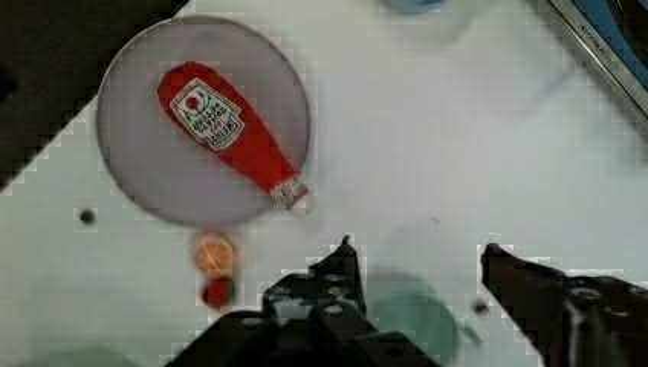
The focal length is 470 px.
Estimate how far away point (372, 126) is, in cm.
54.7
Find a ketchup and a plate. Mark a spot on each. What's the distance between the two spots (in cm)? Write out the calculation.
Ketchup: pixel (230, 138), depth ~ 48.9 cm
Plate: pixel (138, 161), depth ~ 52.7 cm
Offset in the image plane ~ 11.2 cm
Depth offset = 52.7 - 48.9 = 3.8 cm
Total distance = sqrt(offset in the image plane**2 + depth offset**2) = sqrt(11.2**2 + 3.8**2) = 11.8 cm
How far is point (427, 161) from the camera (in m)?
0.55
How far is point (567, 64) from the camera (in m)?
0.55
